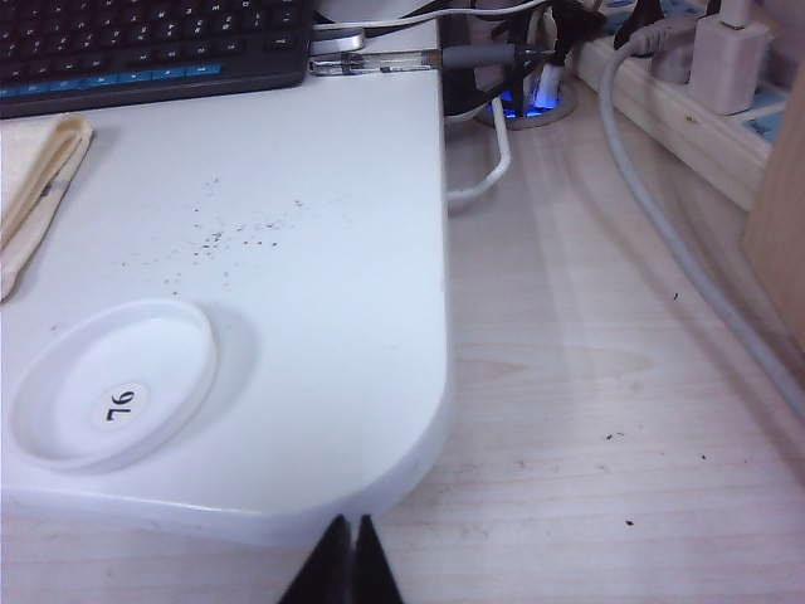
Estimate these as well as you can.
the power strip located at x=720, y=141 lateral offset from the gripper axis ... Right: 0.165 meters
sideways offset of the cloth located at x=32, y=189 from fingertips ... Left: 0.179 meters
the cloth located at x=32, y=189 forward distance from tips along the gripper's pointing direction ... 0.201 meters
